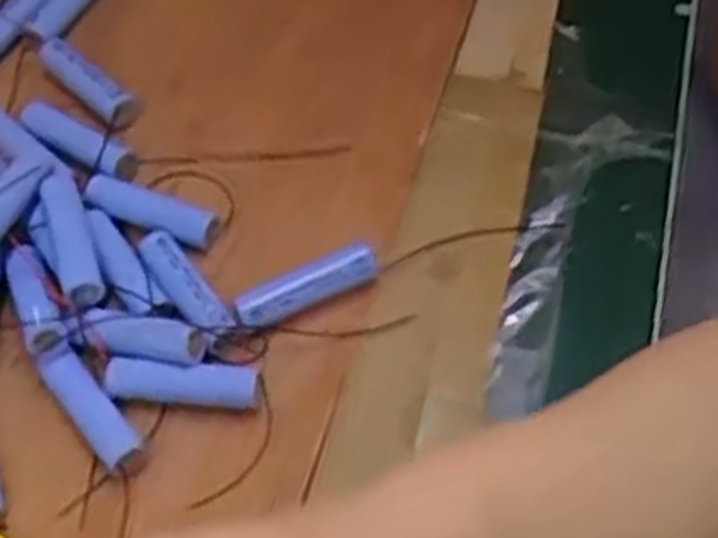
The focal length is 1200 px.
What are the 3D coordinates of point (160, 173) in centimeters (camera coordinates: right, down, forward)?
(-9.9, -4.7, 58.9)

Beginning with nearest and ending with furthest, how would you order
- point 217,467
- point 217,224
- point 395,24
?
point 217,467
point 217,224
point 395,24

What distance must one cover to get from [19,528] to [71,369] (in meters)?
0.069

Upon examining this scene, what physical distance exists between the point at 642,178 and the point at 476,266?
0.105 metres

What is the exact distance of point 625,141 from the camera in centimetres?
61.4

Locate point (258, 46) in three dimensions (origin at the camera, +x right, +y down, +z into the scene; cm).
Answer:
(-5.6, -12.3, 65.6)

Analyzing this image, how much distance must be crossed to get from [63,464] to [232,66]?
0.253 m

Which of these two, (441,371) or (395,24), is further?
(395,24)

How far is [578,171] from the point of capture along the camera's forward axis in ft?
1.994

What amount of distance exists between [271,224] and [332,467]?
129mm

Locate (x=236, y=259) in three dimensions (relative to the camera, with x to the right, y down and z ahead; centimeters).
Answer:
(-5.9, -0.5, 57.8)

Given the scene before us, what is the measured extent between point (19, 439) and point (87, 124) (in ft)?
0.541

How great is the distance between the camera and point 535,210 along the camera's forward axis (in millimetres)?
589

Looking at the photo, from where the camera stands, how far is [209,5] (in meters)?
0.655

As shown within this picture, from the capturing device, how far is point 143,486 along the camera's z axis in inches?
19.57

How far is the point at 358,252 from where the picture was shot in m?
0.538

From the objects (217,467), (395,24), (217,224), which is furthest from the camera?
(395,24)

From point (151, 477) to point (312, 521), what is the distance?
201mm

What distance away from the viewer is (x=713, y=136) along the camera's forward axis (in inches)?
50.53

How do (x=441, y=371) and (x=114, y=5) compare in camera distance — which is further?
(x=114, y=5)

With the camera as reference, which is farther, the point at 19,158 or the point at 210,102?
the point at 210,102

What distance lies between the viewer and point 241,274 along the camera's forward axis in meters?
0.577

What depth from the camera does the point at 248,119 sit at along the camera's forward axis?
66.3cm
